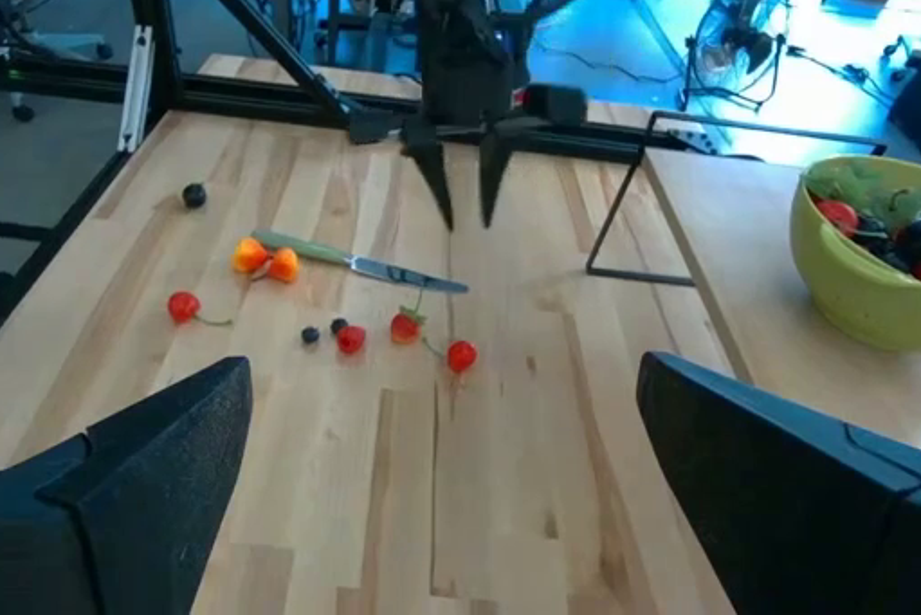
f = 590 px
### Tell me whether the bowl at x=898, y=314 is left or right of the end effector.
right

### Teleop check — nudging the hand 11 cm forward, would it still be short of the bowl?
Yes.

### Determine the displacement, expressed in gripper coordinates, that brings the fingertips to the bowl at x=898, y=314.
Right: 24.5 cm, then down: 6.2 cm, then forward: 18.1 cm.

